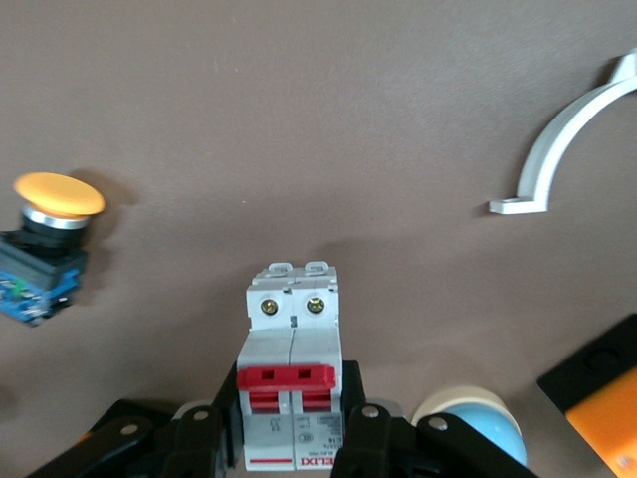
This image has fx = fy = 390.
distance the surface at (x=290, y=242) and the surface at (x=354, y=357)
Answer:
Around 0.080 m.
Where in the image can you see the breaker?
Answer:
(x=293, y=338)
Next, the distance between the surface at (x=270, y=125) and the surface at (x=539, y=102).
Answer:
Around 0.141 m.
